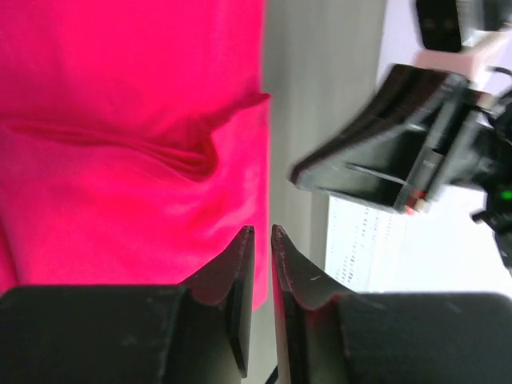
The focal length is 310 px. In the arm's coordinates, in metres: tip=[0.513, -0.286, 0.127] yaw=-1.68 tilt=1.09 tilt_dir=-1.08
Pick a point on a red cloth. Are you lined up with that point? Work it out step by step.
Red cloth: at (134, 106)
Going straight down, the gripper lands at: (138, 196)
Gap right in the picture: about 0.003 m
Gap up in the picture: about 0.056 m
Picture right, in the arm's axes = (cos(yaw), sin(yaw)) = (cos(-1.68), sin(-1.68)) = (-0.109, -0.994)
Picture up, in the arm's axes = (-sin(yaw), cos(yaw)) = (0.994, -0.109)
Move = gap right * picture right + gap up * picture up = 0.003 * (-0.109, -0.994) + 0.056 * (0.994, -0.109) = (0.055, -0.009) m
New position = tip + move = (0.513, -0.286) + (0.055, -0.009) = (0.568, -0.295) m
Distance to move = sqrt(0.055^2 + (-0.009)^2) = 0.056 m
Lined up (within 0.02 m)? 0.056 >= 0.02, so no
